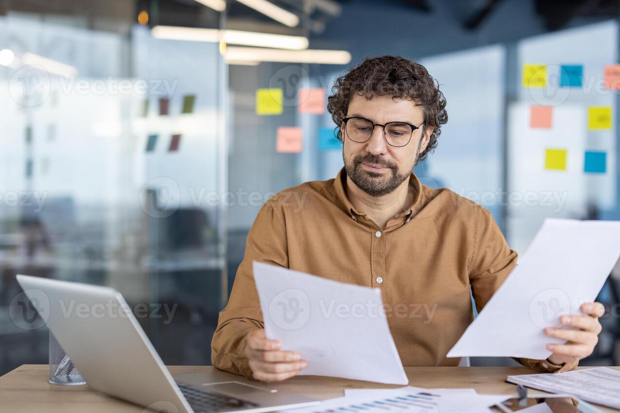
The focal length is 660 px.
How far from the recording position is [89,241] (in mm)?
3629

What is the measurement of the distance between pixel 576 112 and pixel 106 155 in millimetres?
2545

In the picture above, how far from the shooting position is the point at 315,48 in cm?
373

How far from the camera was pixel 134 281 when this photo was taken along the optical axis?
3.65 m

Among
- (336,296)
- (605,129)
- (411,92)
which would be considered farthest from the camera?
(605,129)

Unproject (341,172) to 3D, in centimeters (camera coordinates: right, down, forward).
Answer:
(9, -10, 196)

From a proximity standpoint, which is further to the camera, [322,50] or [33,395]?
[322,50]

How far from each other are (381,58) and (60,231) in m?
2.30

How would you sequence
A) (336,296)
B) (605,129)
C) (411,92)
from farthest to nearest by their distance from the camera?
(605,129) > (411,92) > (336,296)

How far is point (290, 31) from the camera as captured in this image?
12.2 feet

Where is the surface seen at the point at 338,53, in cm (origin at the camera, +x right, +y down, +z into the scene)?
(16, -87, 375)

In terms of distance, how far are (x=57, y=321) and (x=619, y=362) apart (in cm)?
315

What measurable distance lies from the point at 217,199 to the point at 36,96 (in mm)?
1096

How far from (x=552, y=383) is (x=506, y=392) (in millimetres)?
113

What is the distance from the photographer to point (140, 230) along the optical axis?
3.65 metres

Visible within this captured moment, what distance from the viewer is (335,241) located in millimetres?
1831

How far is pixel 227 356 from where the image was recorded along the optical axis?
4.83ft

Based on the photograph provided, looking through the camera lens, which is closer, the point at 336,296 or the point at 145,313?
the point at 336,296

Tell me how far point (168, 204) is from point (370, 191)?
2.04 meters

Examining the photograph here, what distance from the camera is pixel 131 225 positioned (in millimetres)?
3647

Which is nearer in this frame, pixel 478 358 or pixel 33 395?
pixel 33 395

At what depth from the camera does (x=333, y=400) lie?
121 cm

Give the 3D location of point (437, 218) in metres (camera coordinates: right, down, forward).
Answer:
(0.36, 0.03, 1.87)
